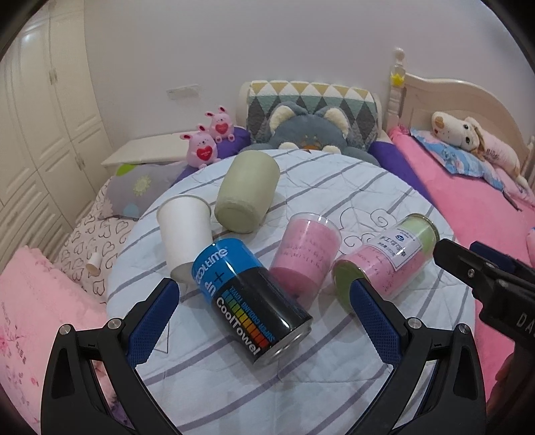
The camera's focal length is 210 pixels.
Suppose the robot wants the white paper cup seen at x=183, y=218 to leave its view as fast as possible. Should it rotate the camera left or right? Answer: right
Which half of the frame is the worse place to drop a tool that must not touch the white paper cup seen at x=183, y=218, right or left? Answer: left
